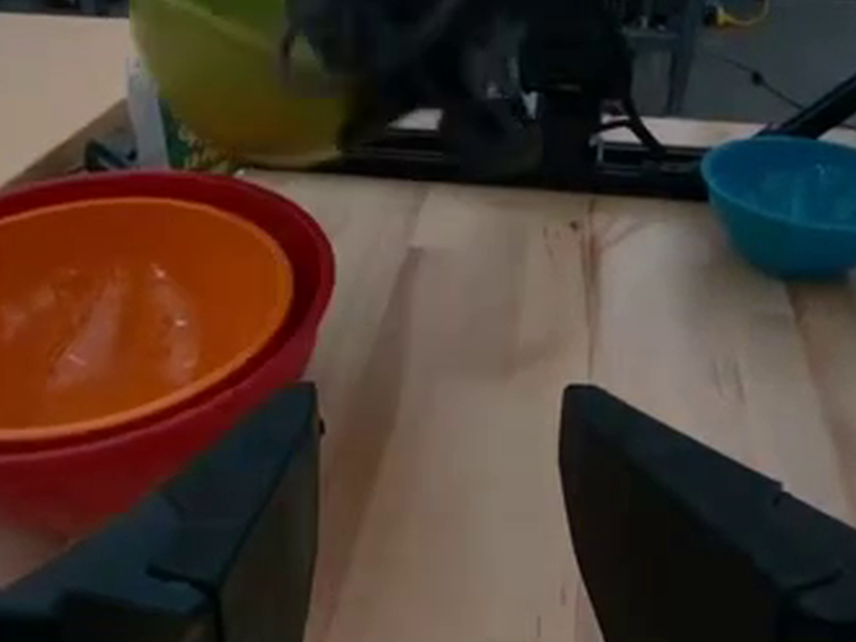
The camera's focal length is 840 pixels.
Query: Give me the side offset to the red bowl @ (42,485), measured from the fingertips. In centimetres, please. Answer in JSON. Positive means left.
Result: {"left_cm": 15.0}
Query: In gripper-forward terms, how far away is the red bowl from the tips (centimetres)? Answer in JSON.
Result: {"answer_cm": 19.5}
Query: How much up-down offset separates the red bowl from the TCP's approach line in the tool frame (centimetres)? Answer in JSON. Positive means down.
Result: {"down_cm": 13.8}
